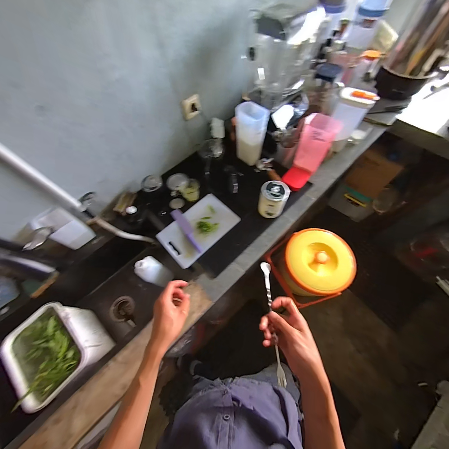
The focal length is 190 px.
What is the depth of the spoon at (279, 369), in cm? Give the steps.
Opposite edges: (264, 261), (282, 387)
Real size across the view ≈ 29.2 cm
Apparent size = √((282 − 264)² + (387 − 261)²) = 127 px
Distance from the camera = focal length × real size ÷ apparent size = 190 × 29.2 ÷ 127 = 43.7 cm
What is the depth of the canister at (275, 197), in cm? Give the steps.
Opposite edges: (273, 180), (273, 218)
Real size across the view ≈ 15.1 cm
Apparent size = 218 − 180 = 38 px
Distance from the camera = focal length × real size ÷ apparent size = 190 × 15.1 ÷ 38 = 75.5 cm
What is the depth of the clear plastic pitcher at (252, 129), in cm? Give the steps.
Opposite edges: (255, 103), (242, 161)
Real size across the view ≈ 26.3 cm
Apparent size = √((255 − 242)² + (161 − 103)²) = 59 px
Distance from the camera = focal length × real size ÷ apparent size = 190 × 26.3 ÷ 59 = 84.7 cm
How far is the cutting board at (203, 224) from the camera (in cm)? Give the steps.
Opposite edges: (169, 254), (225, 205)
Real size across the view ≈ 30.5 cm
Apparent size = √((225 − 169)² + (254 − 205)²) = 74 px
Distance from the camera = focal length × real size ÷ apparent size = 190 × 30.5 ÷ 74 = 78.3 cm
